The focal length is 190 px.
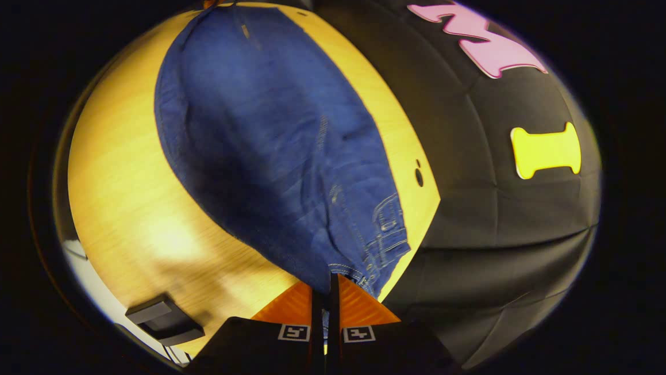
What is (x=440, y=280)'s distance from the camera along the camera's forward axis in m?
0.451

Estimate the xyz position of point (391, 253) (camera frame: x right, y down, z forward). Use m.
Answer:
(0.091, 0.113, 0.255)

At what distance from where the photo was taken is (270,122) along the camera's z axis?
17.0cm

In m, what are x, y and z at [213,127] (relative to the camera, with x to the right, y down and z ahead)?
(-0.104, -0.062, 0.130)

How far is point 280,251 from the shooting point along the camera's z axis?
13.6cm

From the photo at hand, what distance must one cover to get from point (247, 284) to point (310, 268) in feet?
0.214

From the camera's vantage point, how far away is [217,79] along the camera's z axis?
0.132 metres

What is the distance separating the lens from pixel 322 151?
20.3 centimetres

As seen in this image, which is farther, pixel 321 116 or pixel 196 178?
pixel 321 116

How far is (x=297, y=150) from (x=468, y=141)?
0.486 m

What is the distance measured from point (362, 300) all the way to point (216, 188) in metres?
0.140

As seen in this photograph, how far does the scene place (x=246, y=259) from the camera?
140 millimetres

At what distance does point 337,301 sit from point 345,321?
0.023 metres

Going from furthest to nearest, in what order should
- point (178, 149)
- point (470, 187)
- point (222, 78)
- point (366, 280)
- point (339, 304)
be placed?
point (470, 187) > point (366, 280) > point (222, 78) > point (178, 149) > point (339, 304)

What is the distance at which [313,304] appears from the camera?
84 mm

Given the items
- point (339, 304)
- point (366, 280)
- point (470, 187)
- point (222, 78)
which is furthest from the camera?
point (470, 187)

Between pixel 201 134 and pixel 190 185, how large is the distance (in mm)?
51

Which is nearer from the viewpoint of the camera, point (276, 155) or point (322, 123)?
point (276, 155)

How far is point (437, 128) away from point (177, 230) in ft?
2.021

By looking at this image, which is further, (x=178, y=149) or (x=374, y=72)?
(x=374, y=72)

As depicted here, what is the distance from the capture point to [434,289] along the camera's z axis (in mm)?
430

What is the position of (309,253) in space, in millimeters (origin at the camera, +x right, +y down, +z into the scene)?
(-20, 65, 150)

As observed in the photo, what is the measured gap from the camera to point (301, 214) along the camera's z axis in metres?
0.164
